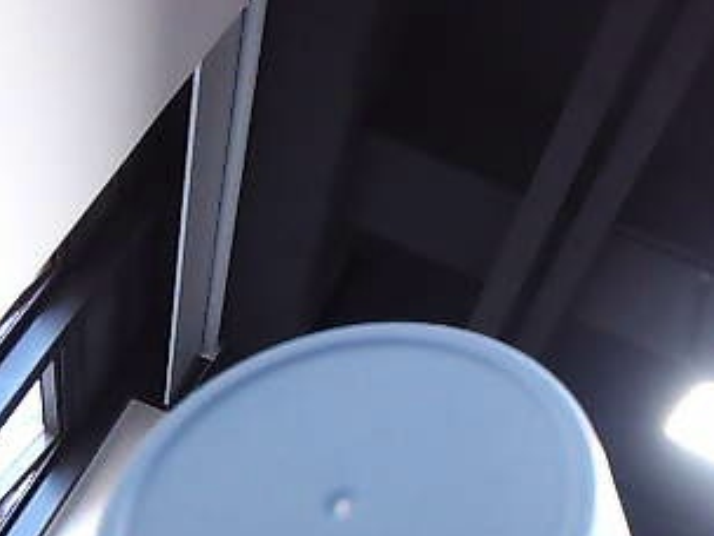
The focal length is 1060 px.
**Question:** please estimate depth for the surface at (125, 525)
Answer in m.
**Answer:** Somewhere near 0.116 m.

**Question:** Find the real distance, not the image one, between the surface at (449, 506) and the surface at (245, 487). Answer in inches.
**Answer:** 0.9 in

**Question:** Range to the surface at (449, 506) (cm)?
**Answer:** Roughly 10.9 cm from the viewpoint.

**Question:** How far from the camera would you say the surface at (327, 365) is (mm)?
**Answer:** Somewhere near 129 mm.

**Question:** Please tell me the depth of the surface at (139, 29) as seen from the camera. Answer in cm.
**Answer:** It's 163.8 cm away.

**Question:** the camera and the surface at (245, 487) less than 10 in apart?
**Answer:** yes

